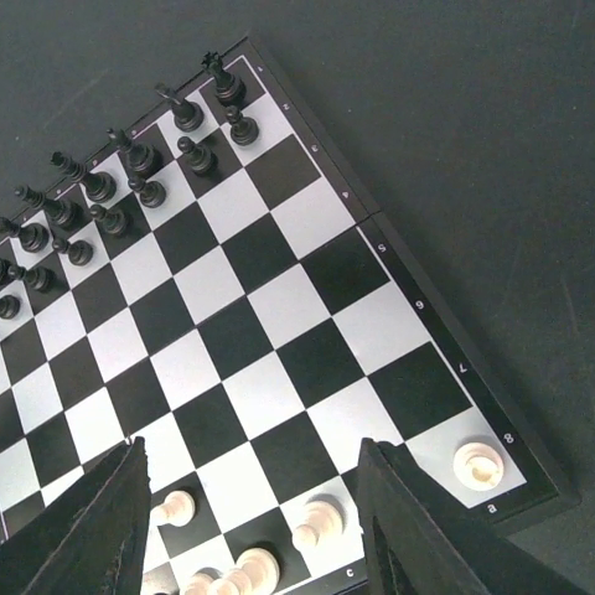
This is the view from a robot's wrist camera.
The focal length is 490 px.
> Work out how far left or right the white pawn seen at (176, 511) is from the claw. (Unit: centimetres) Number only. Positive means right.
-3.4
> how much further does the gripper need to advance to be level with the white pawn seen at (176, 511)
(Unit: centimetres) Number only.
9.0
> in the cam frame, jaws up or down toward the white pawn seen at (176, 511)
down
